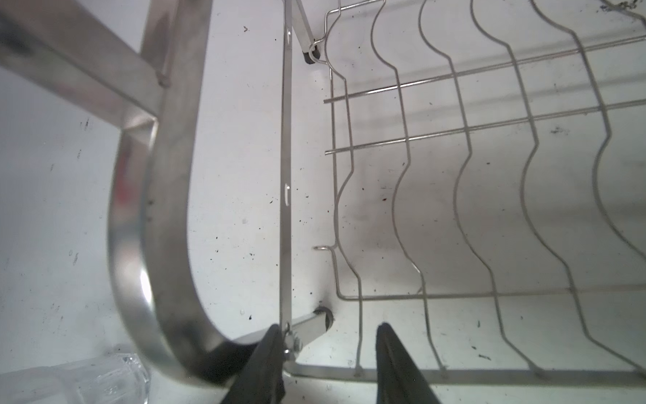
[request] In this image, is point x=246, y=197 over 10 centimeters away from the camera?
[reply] Yes.
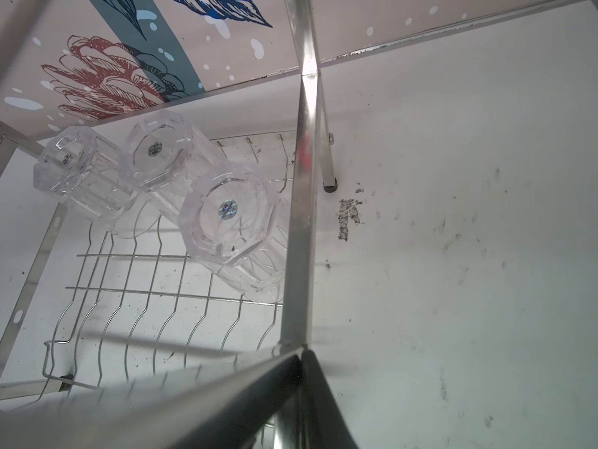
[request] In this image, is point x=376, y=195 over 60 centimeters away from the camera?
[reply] No.
